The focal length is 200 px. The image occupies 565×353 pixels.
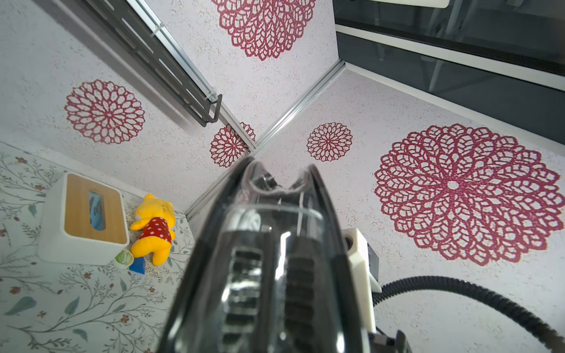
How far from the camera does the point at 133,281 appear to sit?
44.2cm

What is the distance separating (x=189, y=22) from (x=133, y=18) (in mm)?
136

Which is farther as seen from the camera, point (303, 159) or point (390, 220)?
point (303, 159)

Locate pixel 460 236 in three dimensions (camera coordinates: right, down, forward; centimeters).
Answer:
(49.7, 14.9, 51.1)

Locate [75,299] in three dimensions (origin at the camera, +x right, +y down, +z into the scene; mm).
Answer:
(-328, 199, 334)

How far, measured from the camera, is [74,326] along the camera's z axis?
1.011 ft

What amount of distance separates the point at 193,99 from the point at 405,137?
677mm

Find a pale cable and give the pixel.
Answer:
(249, 218)

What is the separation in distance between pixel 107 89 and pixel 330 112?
0.741 m

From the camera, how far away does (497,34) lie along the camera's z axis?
147.8 centimetres

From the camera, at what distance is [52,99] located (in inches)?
18.17

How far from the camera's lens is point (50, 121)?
1.580 feet

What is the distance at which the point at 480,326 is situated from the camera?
1.450 ft

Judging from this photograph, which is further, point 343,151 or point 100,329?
point 343,151

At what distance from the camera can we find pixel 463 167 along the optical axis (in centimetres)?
56.1

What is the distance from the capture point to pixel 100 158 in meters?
0.587

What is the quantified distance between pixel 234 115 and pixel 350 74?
0.537 meters

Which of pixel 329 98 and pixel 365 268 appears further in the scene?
pixel 329 98
